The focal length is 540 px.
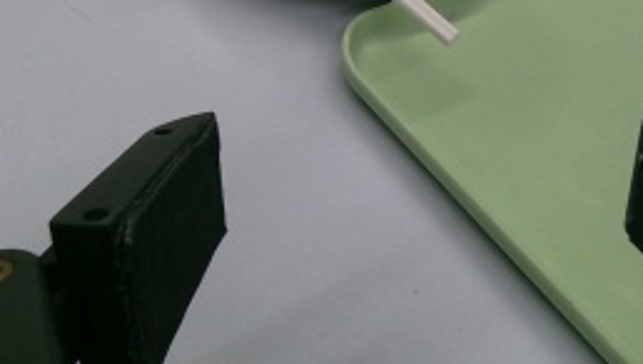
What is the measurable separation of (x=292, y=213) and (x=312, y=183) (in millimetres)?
14

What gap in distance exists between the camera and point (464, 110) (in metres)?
0.22

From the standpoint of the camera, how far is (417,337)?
0.553ft

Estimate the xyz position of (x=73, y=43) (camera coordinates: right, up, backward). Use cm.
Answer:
(-10.3, 5.8, -23.2)

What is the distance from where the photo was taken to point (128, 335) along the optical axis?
0.239ft

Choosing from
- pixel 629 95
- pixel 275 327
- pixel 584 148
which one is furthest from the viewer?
pixel 629 95

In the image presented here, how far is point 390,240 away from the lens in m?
0.19

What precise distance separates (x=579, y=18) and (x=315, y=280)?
0.20m

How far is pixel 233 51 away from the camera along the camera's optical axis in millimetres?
237

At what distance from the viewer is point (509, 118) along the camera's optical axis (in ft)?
0.73

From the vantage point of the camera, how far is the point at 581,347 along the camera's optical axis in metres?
0.17

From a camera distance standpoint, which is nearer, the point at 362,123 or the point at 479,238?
the point at 479,238

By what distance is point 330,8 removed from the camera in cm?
25.9

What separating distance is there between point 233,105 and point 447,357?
12.3 centimetres

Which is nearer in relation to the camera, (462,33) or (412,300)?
(412,300)

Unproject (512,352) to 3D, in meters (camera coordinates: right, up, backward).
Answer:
(0.059, -0.053, -0.167)

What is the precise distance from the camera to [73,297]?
0.07 meters

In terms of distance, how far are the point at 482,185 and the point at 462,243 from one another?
2.5 cm

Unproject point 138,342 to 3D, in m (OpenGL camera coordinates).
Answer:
(-0.023, -0.021, -0.074)

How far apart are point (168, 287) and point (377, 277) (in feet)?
0.35

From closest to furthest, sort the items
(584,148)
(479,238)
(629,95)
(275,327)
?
(275,327) → (479,238) → (584,148) → (629,95)

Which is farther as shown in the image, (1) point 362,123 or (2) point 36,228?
(1) point 362,123

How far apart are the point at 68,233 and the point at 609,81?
0.808 feet
